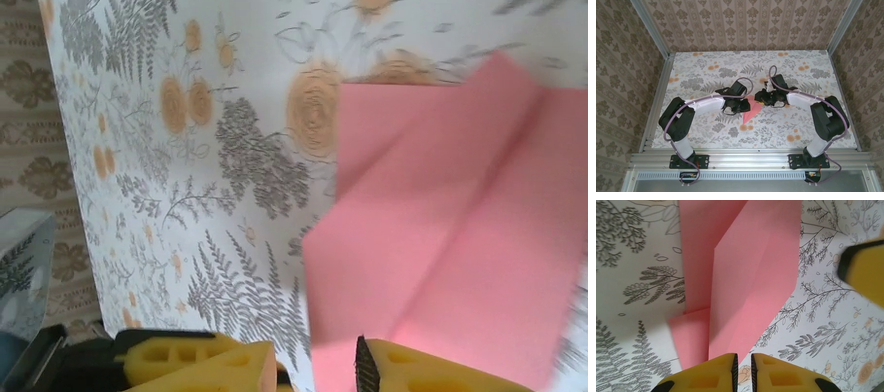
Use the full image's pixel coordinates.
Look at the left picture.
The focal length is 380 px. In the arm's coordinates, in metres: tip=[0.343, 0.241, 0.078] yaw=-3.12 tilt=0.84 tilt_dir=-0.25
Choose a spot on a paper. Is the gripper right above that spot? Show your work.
Paper: pixel (467, 241)
Spot straight below the gripper: (453, 276)
Error right in the picture ≈ 0.004 m
Error up in the picture ≈ 0.015 m
Picture right, in the arm's axes = (cos(yaw), sin(yaw)) = (cos(-3.12), sin(-3.12)) = (-1.000, -0.022)
Picture up, in the arm's axes = (-sin(yaw), cos(yaw)) = (0.022, -1.000)
Move = error right * picture right + error up * picture up = 0.004 * (-1.000, -0.022) + 0.015 * (0.022, -1.000) = (-0.004, -0.015) m
New position = tip + move = (0.343, 0.241) + (-0.004, -0.015) = (0.339, 0.226) m
Length of the move = sqrt((-0.004)^2 + (-0.015)^2) = 0.016 m
Lined up (within 0.02 m)? 0.016 < 0.02, so yes
